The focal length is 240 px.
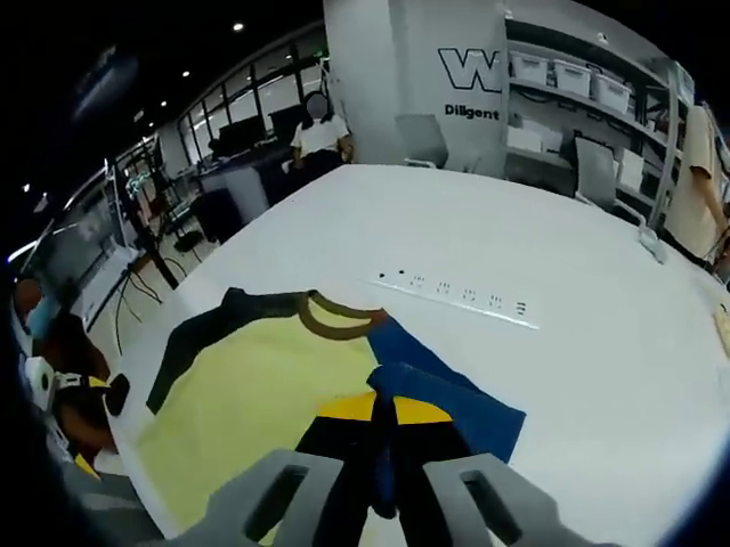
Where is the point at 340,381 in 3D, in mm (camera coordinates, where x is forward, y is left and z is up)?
(266, 45, -114)

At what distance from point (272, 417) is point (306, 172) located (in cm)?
188.1

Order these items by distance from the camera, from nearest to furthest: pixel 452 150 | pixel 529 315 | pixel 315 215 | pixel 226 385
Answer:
pixel 226 385
pixel 529 315
pixel 315 215
pixel 452 150

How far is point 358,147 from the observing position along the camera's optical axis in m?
2.152

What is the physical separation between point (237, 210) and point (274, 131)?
1.707 m

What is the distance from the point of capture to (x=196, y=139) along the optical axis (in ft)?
11.945

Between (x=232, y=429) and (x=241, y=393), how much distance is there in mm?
52

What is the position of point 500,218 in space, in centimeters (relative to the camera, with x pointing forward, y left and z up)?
(51.3, -29.4, 16.2)

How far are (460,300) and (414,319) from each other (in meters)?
0.078

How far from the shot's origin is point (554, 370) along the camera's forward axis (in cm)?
23.8

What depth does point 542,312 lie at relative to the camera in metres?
0.306

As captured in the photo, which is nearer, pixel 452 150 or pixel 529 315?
pixel 529 315

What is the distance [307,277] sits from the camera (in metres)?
0.419

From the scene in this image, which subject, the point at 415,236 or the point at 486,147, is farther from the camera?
the point at 486,147

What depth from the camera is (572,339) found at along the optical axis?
0.864 feet

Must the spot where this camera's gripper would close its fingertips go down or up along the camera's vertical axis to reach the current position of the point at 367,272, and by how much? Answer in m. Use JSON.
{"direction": "up", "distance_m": 0.076}

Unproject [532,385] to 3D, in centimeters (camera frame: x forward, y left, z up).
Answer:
(23.2, -18.8, -12.3)

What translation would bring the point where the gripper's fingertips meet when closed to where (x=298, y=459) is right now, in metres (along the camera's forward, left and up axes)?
(-0.075, 0.034, 0.005)

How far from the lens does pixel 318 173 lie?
5.688ft

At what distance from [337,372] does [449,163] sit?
242.2 cm

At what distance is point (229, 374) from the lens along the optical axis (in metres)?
0.277

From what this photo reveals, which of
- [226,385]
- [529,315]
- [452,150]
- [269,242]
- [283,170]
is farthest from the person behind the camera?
[452,150]

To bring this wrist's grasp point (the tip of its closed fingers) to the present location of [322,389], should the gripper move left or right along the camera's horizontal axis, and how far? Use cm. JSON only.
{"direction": "left", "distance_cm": 7.8}

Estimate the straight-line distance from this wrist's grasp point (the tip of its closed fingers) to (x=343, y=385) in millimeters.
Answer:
156

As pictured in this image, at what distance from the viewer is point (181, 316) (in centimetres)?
37.9

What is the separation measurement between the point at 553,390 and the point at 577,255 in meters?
0.339
